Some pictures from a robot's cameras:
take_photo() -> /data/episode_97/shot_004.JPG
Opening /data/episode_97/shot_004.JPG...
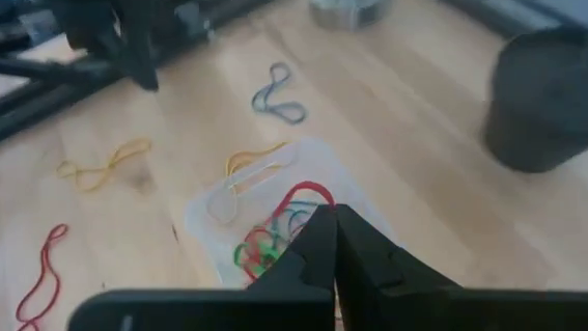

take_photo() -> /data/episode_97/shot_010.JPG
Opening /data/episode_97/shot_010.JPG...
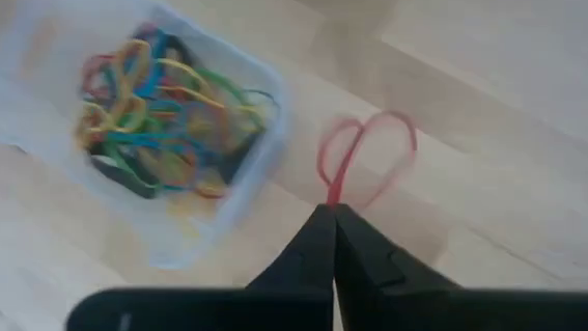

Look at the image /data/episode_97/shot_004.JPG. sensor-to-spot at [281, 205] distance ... 37 cm
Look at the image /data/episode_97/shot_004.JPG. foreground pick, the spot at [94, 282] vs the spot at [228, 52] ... the spot at [94, 282]
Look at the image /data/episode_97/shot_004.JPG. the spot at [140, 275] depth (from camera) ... 35 cm
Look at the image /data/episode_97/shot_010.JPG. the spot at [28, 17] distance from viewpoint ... 33 cm
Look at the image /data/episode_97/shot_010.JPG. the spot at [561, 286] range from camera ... 23 cm
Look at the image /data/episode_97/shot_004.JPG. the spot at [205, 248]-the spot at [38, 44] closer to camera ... the spot at [38, 44]
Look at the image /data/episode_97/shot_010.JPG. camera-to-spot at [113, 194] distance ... 30 cm
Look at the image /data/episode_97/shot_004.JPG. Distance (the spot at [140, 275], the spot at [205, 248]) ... 7 cm
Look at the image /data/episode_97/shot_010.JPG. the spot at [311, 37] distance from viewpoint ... 28 cm
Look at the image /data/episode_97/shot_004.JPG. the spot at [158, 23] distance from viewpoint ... 50 cm
